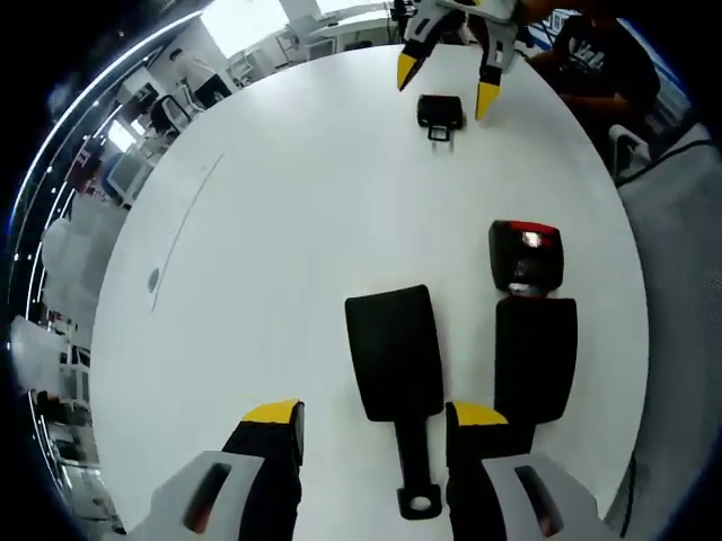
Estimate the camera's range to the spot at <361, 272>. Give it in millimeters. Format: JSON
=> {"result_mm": 179}
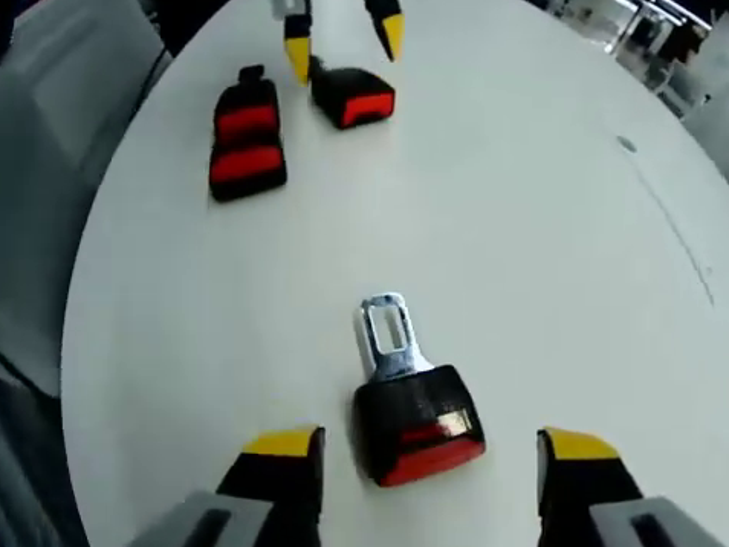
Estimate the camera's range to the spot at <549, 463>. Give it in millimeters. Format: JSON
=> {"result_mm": 67}
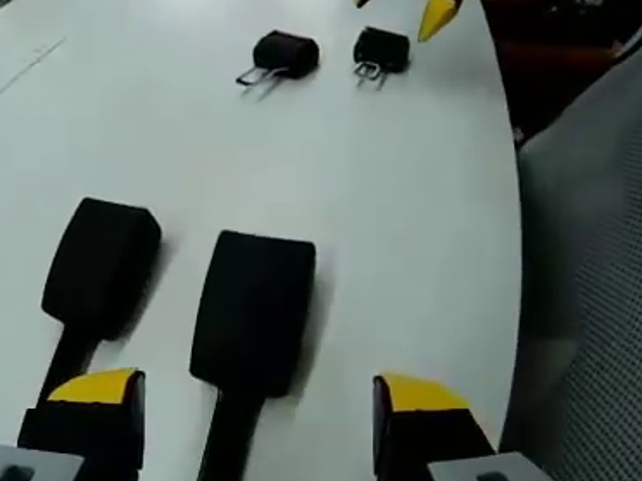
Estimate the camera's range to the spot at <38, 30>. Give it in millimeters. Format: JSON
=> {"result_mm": 369}
